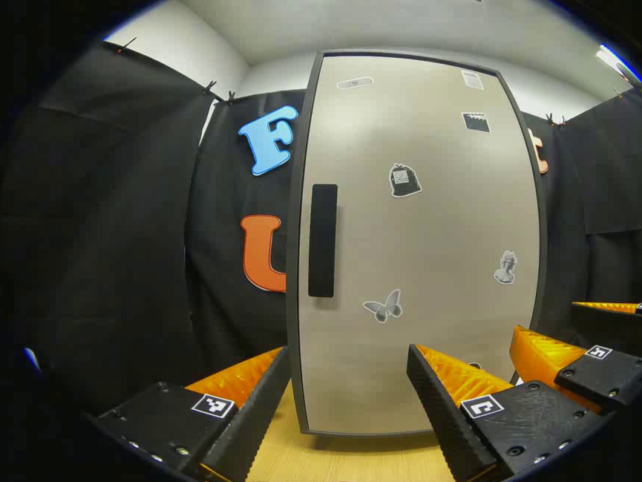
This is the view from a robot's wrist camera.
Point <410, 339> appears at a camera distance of 27 centimetres.
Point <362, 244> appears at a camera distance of 28 centimetres.
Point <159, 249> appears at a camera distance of 70 centimetres.
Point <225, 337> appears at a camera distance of 79 centimetres.
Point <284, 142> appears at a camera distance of 85 centimetres.
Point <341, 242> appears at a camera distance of 28 centimetres.
